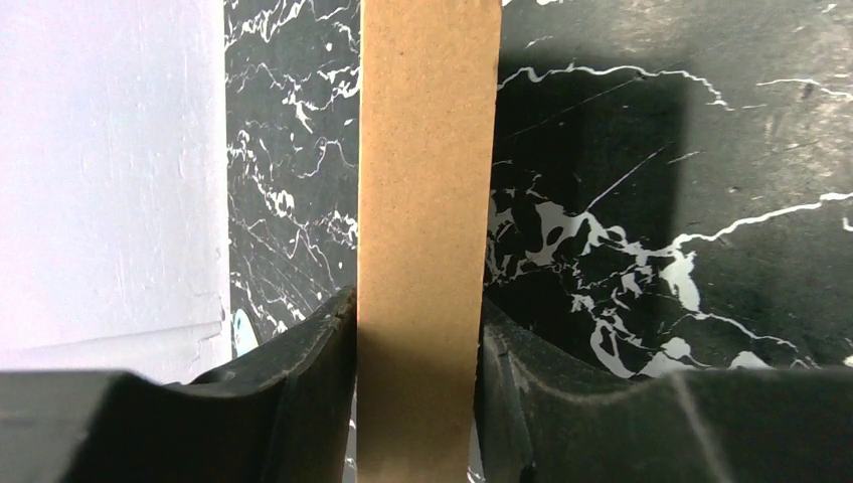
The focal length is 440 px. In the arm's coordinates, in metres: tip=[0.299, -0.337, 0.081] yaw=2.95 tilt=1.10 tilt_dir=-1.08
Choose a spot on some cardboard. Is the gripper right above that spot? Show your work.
Cardboard: pixel (431, 39)
Going straight down, the gripper lands at: (527, 275)
Offset right in the image ≈ 0.036 m (measured parallel to the ground, though from here the point appears left of the landing spot)
Offset up in the image ≈ 0.070 m
Image right, in the arm's axes = (cos(yaw), sin(yaw)) = (cos(2.95), sin(2.95)) = (-0.982, 0.190)
Image up, in the arm's axes = (-sin(yaw), cos(yaw)) = (-0.190, -0.982)
Move = offset right × image right + offset up × image up = 0.036 × (-0.982, 0.190) + 0.070 × (-0.190, -0.982) = (-0.049, -0.062) m
New position = tip + move = (0.299, -0.337) + (-0.049, -0.062) = (0.250, -0.399) m
Length of the move = √((-0.049)² + (-0.062)²) = 0.079 m
Lined up (within 0.02 m)? 0.079 ≥ 0.02, so no
